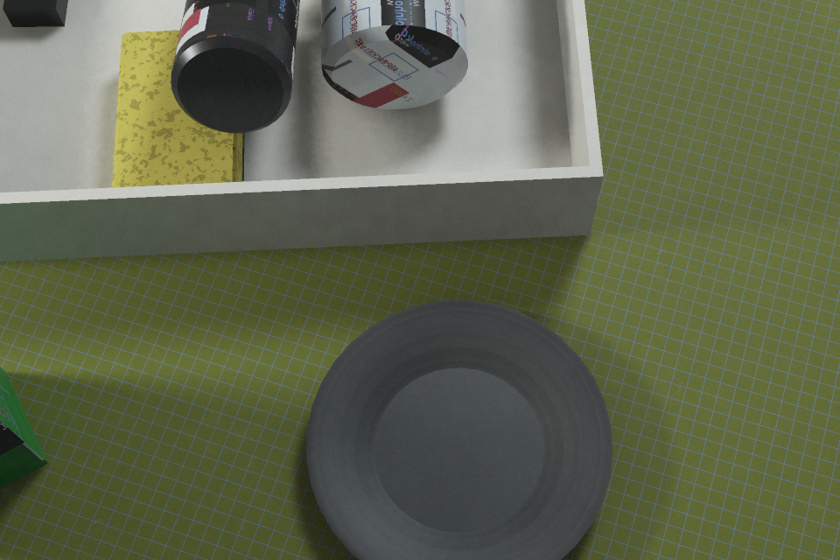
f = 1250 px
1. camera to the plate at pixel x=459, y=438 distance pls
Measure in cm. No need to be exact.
About 70 centimetres.
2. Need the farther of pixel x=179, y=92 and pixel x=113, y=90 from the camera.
Pixel x=113, y=90.
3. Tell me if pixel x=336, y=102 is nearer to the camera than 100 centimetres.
Yes.
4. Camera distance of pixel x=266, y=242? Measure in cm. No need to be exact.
About 75 centimetres.
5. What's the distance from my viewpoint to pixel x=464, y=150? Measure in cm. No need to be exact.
About 78 centimetres.
